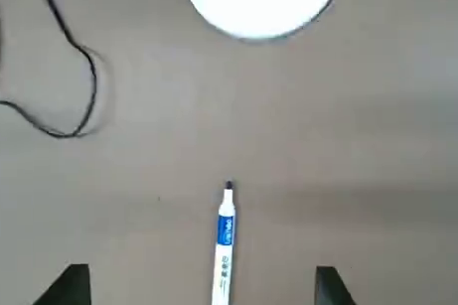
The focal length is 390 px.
Guess how far the marker is from the lens.
Answer: 35.3 centimeters
How far does the marker sit to either side of the jaws?
Answer: right 0.2 centimeters
